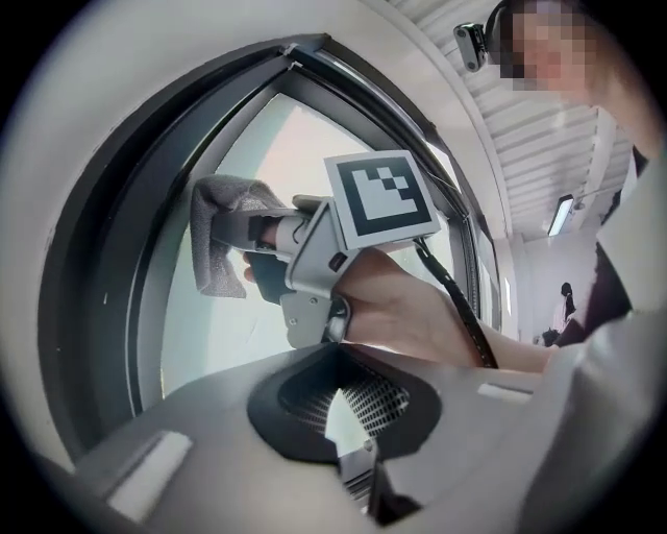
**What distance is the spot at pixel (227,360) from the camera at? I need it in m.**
0.144 metres.

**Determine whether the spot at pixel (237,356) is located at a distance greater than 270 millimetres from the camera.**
No.

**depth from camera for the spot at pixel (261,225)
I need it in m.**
0.124 metres.

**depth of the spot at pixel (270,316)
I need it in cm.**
18.2 centimetres.

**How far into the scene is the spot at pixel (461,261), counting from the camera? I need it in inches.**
21.9 inches.

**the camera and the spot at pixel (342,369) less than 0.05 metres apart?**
No.

